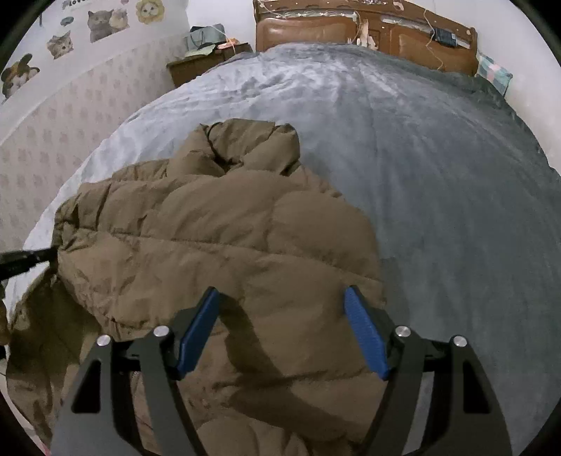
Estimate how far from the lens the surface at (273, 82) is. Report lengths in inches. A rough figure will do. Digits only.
25
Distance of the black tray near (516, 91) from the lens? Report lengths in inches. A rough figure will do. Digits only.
Not in view.
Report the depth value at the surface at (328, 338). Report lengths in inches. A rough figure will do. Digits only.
5
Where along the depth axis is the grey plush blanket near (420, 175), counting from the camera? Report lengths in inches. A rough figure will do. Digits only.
12
